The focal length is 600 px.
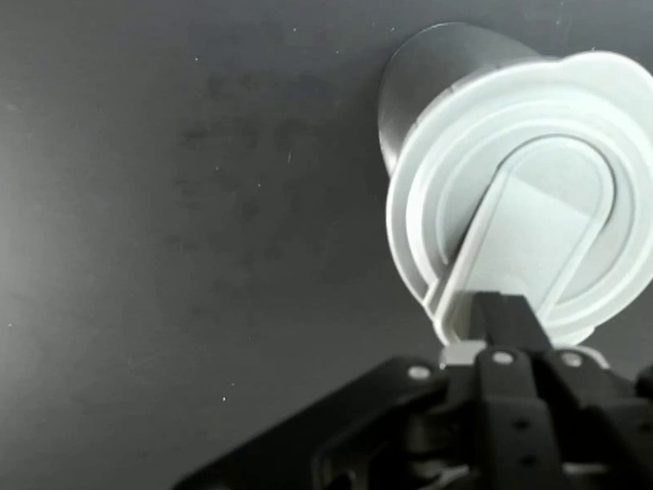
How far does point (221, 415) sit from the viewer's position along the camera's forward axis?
503 mm

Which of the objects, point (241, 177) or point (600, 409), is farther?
point (241, 177)

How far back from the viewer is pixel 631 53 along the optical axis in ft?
1.227

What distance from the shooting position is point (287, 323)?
467 mm

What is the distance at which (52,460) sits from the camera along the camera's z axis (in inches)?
20.97

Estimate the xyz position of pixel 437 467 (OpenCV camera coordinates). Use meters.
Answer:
(0.023, 0.046, 0.121)

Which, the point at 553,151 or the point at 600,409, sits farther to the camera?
the point at 553,151

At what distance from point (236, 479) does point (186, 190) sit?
1.182 feet

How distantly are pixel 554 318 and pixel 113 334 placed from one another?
1.254ft

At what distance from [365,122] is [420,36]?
0.216ft

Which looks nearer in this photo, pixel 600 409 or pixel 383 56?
pixel 600 409

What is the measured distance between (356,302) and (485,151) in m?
0.300

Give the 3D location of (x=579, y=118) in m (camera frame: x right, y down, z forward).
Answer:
(0.068, -0.034, 0.158)

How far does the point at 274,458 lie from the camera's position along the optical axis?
95 mm

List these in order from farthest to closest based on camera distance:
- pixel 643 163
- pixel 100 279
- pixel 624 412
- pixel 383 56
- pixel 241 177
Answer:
1. pixel 100 279
2. pixel 241 177
3. pixel 383 56
4. pixel 643 163
5. pixel 624 412

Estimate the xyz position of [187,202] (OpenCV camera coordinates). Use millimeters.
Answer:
(-96, -29, 437)

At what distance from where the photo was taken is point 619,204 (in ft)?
0.547

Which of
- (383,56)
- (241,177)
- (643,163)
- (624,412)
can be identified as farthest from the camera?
(241,177)

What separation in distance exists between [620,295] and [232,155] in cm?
29.8

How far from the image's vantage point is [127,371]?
494 mm

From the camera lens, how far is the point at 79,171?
1.429ft

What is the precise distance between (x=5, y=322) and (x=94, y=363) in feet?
0.231

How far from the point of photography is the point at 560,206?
0.167 meters
